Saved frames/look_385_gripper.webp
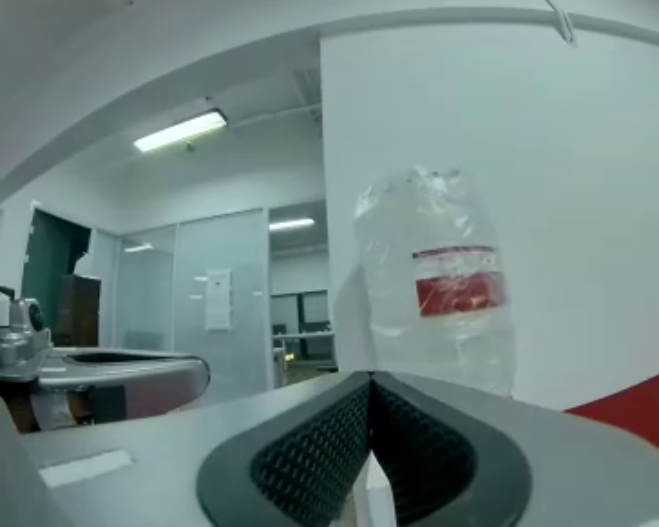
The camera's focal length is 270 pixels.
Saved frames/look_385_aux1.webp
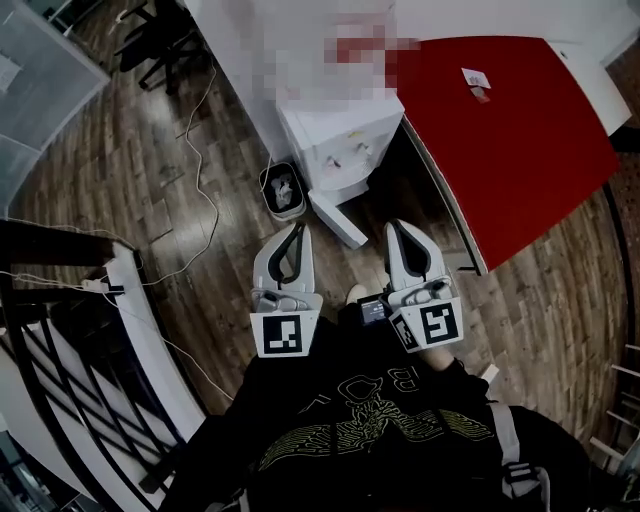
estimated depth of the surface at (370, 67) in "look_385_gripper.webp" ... 77 cm
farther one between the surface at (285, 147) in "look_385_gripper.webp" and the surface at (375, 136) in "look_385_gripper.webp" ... the surface at (285, 147) in "look_385_gripper.webp"
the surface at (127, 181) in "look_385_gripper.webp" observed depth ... 347 cm
